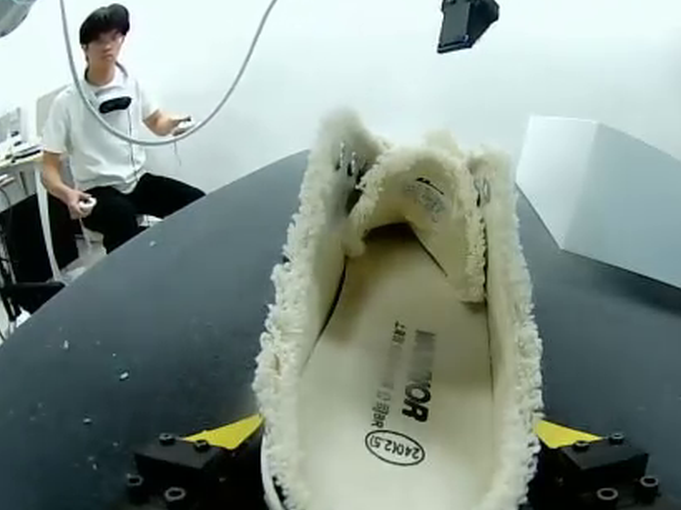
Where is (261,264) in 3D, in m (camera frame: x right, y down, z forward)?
(-0.053, 0.006, 0.231)

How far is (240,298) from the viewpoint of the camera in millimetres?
193

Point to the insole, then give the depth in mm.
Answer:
(401, 366), 111 mm

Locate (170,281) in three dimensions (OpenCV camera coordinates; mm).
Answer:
(-110, 14, 206)

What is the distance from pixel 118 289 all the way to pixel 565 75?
4.908 feet

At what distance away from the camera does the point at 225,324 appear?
0.171 metres

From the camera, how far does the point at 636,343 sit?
170mm

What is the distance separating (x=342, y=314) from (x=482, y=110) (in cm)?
136.9

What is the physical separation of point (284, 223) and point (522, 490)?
0.271 metres

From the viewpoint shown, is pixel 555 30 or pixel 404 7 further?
pixel 404 7

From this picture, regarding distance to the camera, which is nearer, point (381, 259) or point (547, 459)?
point (547, 459)

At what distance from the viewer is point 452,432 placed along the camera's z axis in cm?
8.6

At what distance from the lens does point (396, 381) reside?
10.6 centimetres

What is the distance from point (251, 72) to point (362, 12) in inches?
21.34

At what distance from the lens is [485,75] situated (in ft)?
3.836

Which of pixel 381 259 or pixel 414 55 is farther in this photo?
pixel 414 55

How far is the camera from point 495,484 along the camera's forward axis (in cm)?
6.2

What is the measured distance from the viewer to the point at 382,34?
4.036 ft
